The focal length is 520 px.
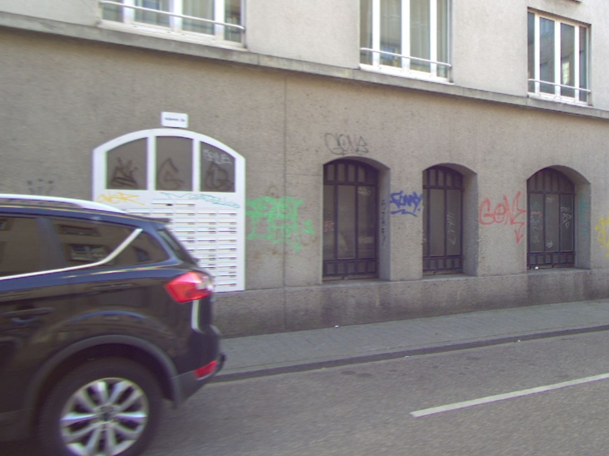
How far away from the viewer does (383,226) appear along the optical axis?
25.9 ft

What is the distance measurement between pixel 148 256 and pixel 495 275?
650cm

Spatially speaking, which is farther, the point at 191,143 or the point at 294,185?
the point at 294,185

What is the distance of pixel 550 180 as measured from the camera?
11885 millimetres

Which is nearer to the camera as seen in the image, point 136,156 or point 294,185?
point 136,156

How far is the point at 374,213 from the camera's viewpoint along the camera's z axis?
8.26 m

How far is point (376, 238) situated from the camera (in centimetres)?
817

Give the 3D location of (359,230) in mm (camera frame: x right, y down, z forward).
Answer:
(976, 53, 9226)

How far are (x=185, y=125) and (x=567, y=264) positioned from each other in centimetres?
742

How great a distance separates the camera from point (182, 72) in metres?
6.77

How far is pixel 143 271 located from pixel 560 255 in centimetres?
862

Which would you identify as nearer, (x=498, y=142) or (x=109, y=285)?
(x=109, y=285)

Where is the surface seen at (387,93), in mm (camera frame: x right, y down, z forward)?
(1273, -1977, 7839)

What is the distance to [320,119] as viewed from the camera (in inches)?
292

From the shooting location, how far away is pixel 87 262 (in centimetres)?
358

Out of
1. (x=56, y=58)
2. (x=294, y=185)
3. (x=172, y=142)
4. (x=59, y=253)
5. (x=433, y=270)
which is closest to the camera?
(x=59, y=253)

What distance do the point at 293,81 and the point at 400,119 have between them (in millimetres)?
1721

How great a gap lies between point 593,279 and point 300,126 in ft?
21.4

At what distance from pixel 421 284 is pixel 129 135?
459 cm

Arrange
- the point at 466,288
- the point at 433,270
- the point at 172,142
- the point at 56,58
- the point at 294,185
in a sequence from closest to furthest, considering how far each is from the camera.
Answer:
the point at 56,58
the point at 172,142
the point at 294,185
the point at 466,288
the point at 433,270

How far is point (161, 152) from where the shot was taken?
6.72 m

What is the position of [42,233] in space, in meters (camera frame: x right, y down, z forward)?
(-1.64, 0.03, 3.62)

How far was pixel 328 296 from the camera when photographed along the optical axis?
7467 mm
